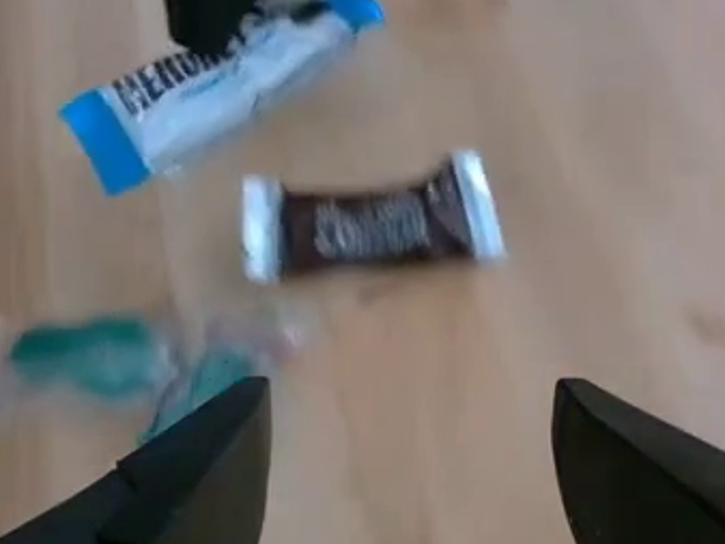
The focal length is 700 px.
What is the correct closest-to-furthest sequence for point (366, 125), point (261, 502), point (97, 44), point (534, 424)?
point (261, 502) → point (534, 424) → point (366, 125) → point (97, 44)

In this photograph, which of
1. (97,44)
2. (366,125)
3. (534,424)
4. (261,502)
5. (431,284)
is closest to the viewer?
(261,502)

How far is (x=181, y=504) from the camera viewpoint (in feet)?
0.22

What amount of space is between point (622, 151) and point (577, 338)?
0.06m

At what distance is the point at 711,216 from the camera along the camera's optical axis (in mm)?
197

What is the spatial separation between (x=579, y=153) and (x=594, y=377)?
2.79 inches

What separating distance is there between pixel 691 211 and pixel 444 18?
0.356ft

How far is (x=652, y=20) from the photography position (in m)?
0.23

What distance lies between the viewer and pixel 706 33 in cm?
22.5

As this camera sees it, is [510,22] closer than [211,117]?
No

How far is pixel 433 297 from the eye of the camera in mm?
202

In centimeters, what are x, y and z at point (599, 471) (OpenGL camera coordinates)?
(3.0, -2.5, -8.8)

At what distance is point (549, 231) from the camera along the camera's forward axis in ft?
0.67

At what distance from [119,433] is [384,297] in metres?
0.09

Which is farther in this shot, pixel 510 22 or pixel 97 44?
pixel 97 44

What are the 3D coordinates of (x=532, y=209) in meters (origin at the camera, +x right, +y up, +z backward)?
(0.050, 0.018, -0.209)

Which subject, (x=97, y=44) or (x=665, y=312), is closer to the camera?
(x=665, y=312)

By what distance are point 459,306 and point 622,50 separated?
4.06 inches

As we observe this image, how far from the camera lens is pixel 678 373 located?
18.0 cm

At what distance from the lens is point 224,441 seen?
0.08m

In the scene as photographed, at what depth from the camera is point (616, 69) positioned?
22.5 centimetres

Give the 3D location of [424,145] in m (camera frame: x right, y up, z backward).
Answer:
(0.020, 0.040, -0.226)

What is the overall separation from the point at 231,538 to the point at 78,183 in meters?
0.19
